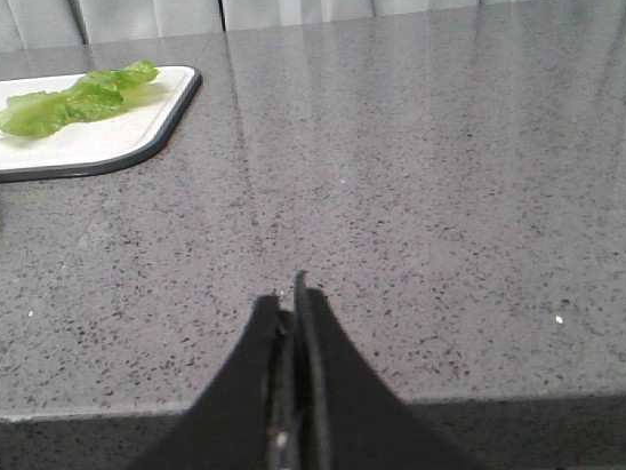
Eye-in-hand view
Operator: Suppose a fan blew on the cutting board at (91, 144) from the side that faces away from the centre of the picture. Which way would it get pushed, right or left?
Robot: right
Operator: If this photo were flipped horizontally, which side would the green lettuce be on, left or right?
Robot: right
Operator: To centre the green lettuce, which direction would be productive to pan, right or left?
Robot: left
